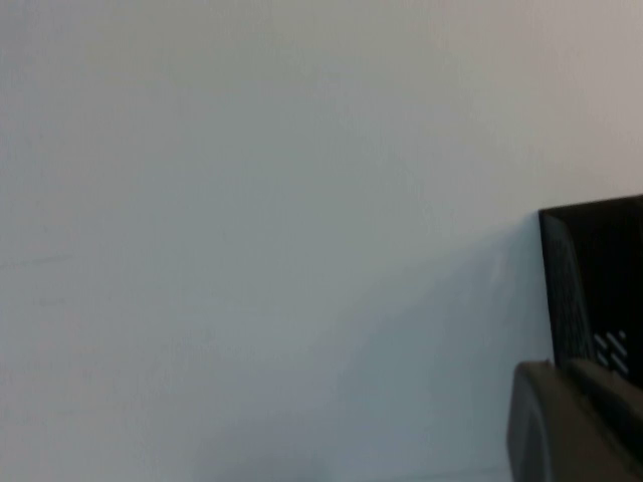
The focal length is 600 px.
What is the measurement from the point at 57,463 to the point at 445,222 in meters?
0.490

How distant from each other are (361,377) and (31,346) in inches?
13.68

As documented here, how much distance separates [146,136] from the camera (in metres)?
0.598

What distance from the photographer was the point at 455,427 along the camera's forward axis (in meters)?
0.641

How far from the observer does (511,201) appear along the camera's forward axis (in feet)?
1.943

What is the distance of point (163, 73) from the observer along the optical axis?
0.588m

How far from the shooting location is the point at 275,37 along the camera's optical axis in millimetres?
578

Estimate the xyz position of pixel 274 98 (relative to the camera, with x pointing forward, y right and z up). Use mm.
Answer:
(586, -41, 145)

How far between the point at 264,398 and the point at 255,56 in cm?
34.8

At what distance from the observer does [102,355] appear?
0.641 metres

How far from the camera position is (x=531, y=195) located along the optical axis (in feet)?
1.937

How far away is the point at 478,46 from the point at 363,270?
0.239 metres

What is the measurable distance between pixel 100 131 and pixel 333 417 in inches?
14.80

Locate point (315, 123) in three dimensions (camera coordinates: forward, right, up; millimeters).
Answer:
(588, -1, 122)

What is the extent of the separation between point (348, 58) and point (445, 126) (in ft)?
0.370

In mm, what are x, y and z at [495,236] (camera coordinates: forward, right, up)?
(599, 176, 13)

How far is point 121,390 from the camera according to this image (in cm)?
64.8

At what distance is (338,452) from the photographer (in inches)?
25.68
